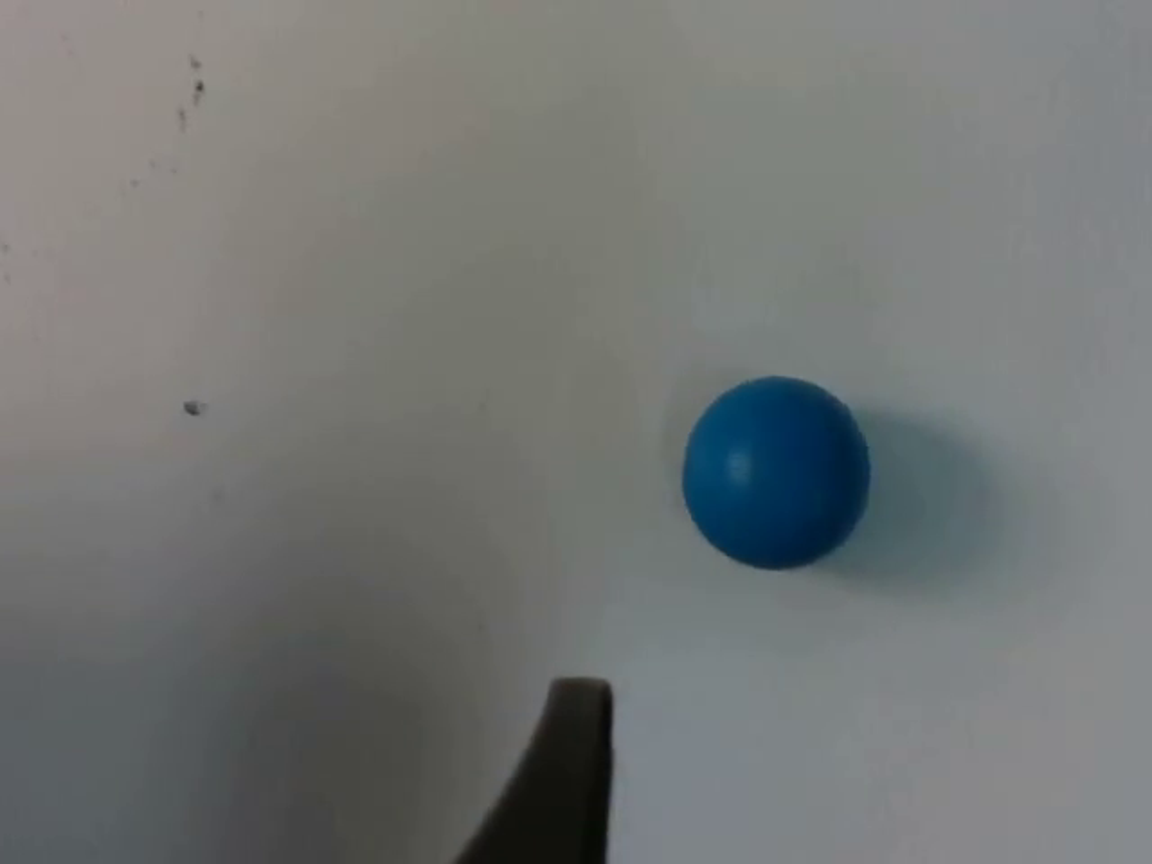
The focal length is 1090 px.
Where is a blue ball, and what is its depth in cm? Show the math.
Position in the image: (778, 472)
Edges: (763, 568), (790, 379)
Size in pixels = √((790 - 763)² + (568 - 379)²) = 191 px
Actual size ≈ 4.3 cm
Depth = focal length · actual size / size in pixels = 1090 · 4.3 / 191 = 24.5 cm
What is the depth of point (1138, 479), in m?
0.28
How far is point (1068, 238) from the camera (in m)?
0.28
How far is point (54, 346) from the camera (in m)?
0.27
